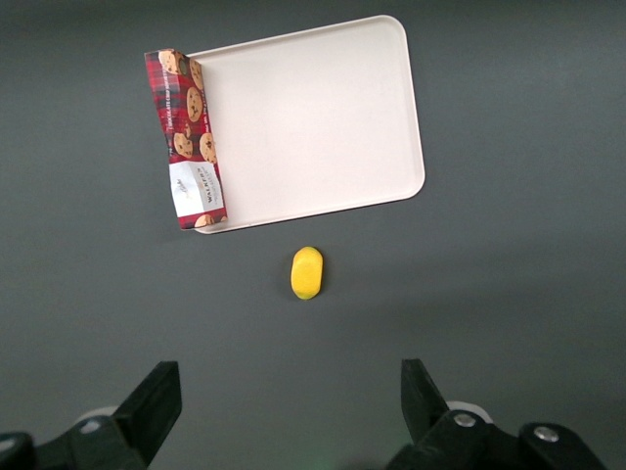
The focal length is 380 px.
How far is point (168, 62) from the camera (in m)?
0.496
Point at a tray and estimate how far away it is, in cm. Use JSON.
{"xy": [313, 117], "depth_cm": 58.2}
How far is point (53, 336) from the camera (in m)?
0.649
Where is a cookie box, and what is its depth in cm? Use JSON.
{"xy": [187, 137], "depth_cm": 53.1}
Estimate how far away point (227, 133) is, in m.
0.589
